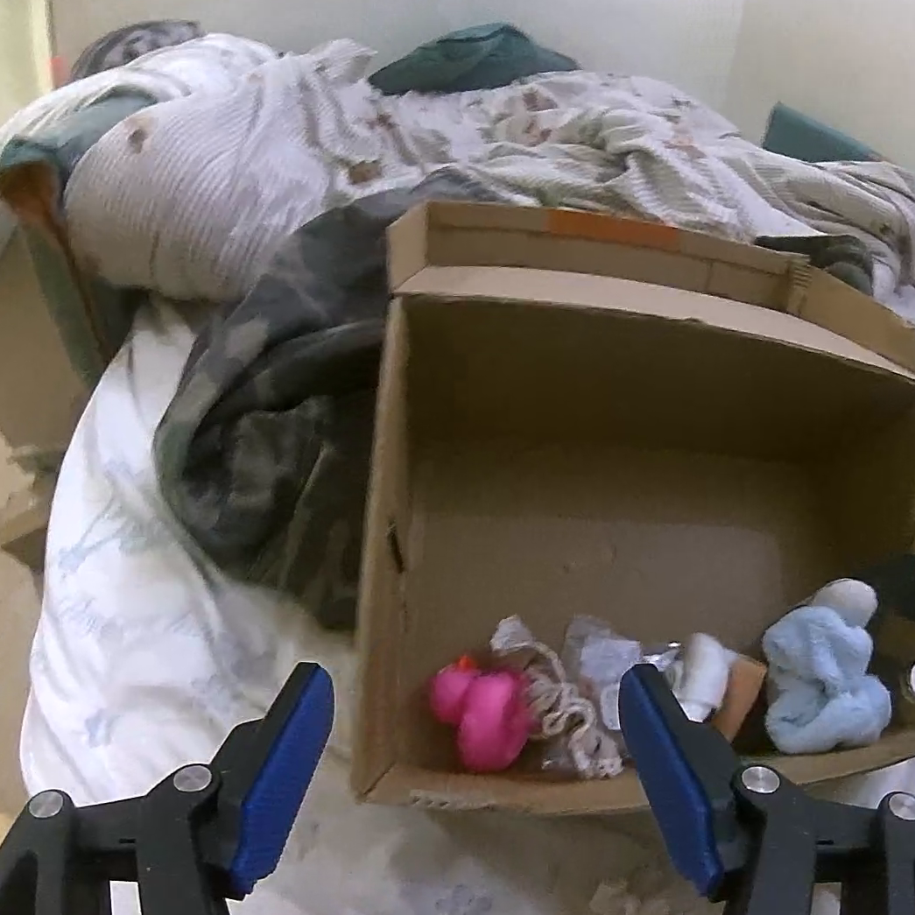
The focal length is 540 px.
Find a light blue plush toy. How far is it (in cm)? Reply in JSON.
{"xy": [824, 705], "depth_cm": 20.0}
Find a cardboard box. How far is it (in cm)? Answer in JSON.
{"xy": [673, 460], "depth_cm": 30.3}
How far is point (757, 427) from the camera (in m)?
0.275
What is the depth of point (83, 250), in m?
0.321
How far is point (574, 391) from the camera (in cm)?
25.8
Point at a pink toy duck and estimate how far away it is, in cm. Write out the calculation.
Pixel: (489, 708)
Edge pixels: (456, 728), (526, 689)
Size in pixels = sqrt((526 - 456)^2 + (728 - 689)^2) = 80 px
True size ≈ 3.3 cm
Distance from the camera = focal length * true size / size in pixels = 540 * 3.3 / 80 = 22.3 cm
